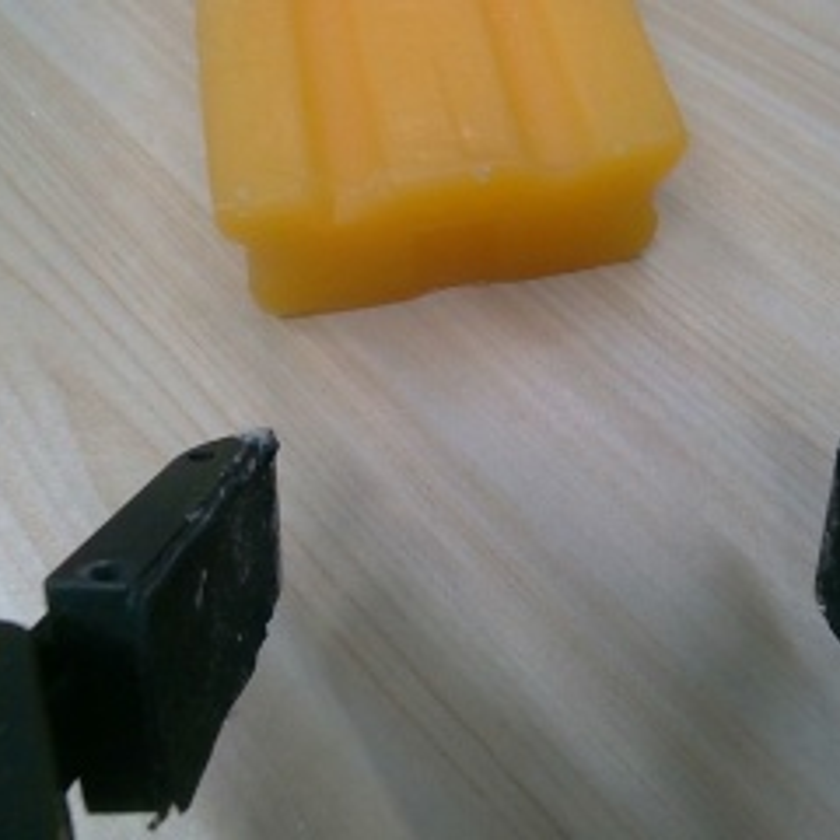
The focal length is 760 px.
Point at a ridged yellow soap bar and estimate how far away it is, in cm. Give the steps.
Pixel: (446, 138)
Edge pixels: (208, 157), (677, 157)
Apparent span = 677 - 208 = 469 px
Actual span ≈ 7.0 cm
Depth = focal length · actual span / apparent span = 760 · 7.0 / 469 = 11.3 cm
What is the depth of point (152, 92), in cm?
15.7
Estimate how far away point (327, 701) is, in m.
0.110
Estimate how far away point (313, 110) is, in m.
0.115
